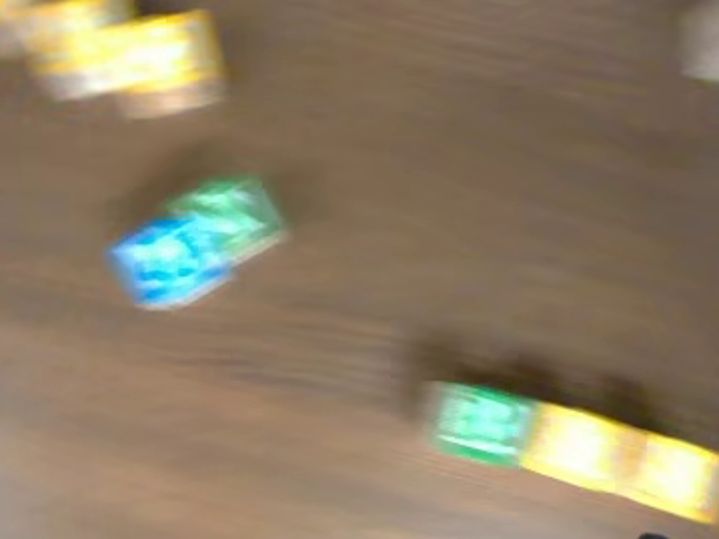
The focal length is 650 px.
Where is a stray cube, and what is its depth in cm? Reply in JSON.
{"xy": [229, 203], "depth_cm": 28.6}
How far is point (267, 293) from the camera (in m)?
0.315
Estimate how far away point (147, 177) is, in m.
0.316
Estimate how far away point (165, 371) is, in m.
0.314
